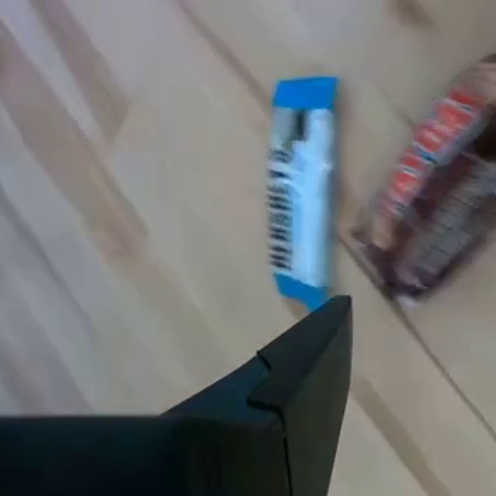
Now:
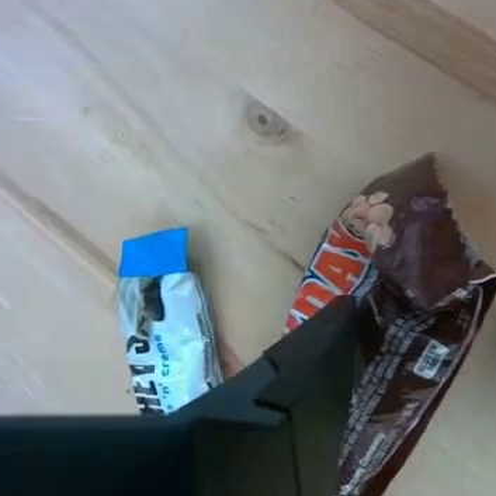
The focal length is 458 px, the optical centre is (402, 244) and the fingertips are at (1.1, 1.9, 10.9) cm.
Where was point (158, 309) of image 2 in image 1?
[301, 133]
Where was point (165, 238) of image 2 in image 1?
[315, 83]
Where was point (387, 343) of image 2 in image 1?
[479, 171]
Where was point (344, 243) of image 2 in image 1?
[465, 99]
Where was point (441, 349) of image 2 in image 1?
out of view
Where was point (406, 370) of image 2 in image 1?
[493, 192]
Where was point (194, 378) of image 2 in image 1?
[318, 188]
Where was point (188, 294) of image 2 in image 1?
[324, 127]
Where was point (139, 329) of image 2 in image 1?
[285, 144]
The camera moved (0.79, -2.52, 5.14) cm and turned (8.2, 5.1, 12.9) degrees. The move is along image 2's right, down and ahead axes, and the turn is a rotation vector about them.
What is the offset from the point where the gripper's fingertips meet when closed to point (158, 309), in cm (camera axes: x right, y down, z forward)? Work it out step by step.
In image 1: (301, 133)
Lens distortion: small
Without the rotation = (301, 133) rotated by (-8.2, -5.1, -12.9) degrees = (245, 228)
Parallax in x = 245 - 158 = 87 px
Pixels from centre = 245 - 402 = -157 px
Depth = (focal length · move right - pixels from centre · move ahead) / parallax = (458 · 0.79 - (-157) · 5.14) / 87 = (361.82 - (-806.98)) / 87 = 1168.8 / 87 = 13.4 cm
Right of the camera = (x - centre x) · depth / focal length = (158 - 402) · 13.4 / 458 = -7.1 cm
Down from the camera = (y - centre y) · depth / focal length = (309 - 244) · 13.4 / 458 = 1.9 cm
From the fingertips = (right, down, depth) - fingertips = (-7.1, 1.9, 13.4) - (1.1, 1.9, 10.9) = (-8.2, 0.0, 2.5) cm
Would closing now pinch that exact spot? no
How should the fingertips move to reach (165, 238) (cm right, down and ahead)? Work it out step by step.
In image 1: (315, 83)
Lens distortion: small
Without the rotation = (315, 83) rotated by (-8.2, -5.1, -12.9) degrees = (250, 178)
Parallax in x = 250 - 165 = 85 px
Pixels from centre = 250 - 402 = -152 px
Depth = (focal length · move right - pixels from centre · move ahead) / parallax = (458 · 0.79 - (-152) · 5.14) / 85 = (361.82 - (-781.28)) / 85 = 1143.1 / 85 = 13.4 cm
Right of the camera = (x - centre x) · depth / focal length = (165 - 402) · 13.4 / 458 = -6.9 cm
Down from the camera = (y - centre y) · depth / focal length = (238 - 244) · 13.4 / 458 = -0.2 cm
From the fingertips = (right, down, depth) - fingertips = (-6.9, -0.2, 13.4) - (1.1, 1.9, 10.9) = (-8.0, -2.1, 2.5) cm
Would closing now pinch that exact spot? no
